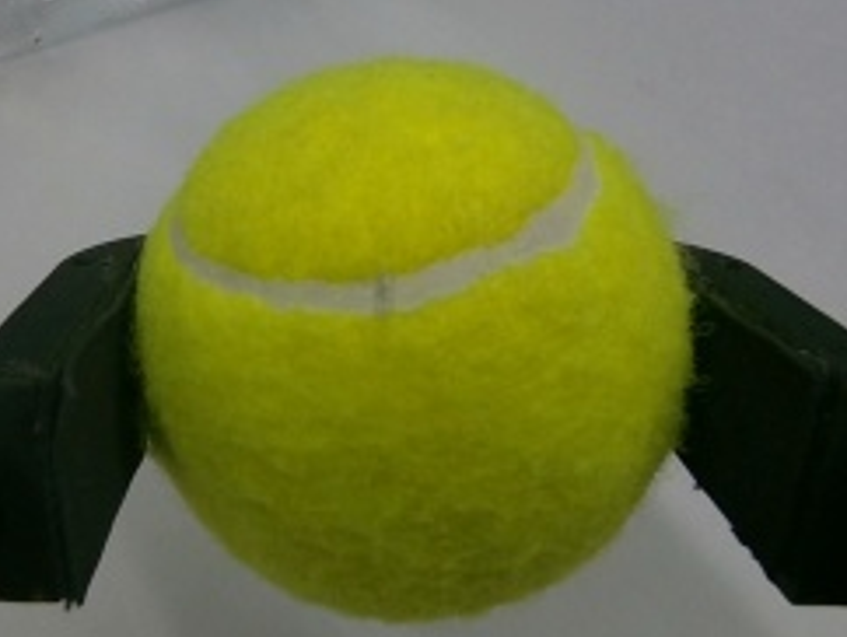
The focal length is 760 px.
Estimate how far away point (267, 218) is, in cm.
7.1
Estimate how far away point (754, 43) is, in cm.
30.4
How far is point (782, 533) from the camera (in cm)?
7.2
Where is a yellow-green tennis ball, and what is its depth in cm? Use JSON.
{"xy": [411, 306], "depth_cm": 6.5}
